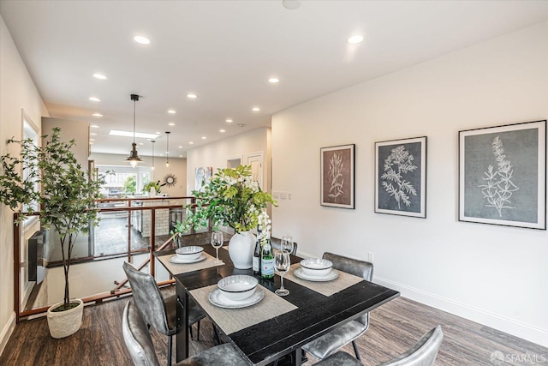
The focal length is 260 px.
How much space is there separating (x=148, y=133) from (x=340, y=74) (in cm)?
636

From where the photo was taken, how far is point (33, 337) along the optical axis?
93.0 inches

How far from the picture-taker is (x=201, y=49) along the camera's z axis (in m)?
2.74

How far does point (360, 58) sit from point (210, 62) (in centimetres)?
171

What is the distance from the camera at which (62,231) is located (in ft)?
8.48

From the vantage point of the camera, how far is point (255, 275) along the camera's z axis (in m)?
1.74

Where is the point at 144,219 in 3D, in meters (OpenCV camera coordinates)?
(-2.78, 0.79, 5.59)

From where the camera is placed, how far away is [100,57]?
9.52 ft

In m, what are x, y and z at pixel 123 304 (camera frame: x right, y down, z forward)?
(-1.72, 1.39, 2.99)

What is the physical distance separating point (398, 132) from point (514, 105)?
1072mm

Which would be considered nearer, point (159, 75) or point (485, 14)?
point (485, 14)

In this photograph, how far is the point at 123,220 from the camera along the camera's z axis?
17.4 ft

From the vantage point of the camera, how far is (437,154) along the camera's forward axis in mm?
2896

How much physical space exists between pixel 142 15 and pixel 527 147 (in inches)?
138

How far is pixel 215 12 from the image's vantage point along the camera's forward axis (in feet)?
7.04

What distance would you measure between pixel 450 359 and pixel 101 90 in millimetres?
5281

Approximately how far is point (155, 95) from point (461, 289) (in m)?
4.87

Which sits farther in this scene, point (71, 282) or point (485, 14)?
point (71, 282)

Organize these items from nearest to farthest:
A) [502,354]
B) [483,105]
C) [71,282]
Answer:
1. [502,354]
2. [483,105]
3. [71,282]

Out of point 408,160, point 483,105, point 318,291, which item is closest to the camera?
point 318,291

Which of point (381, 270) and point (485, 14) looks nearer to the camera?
point (485, 14)

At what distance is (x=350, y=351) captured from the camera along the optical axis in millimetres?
2186

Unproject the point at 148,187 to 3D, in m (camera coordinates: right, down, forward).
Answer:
(-4.81, 0.16, 10.00)
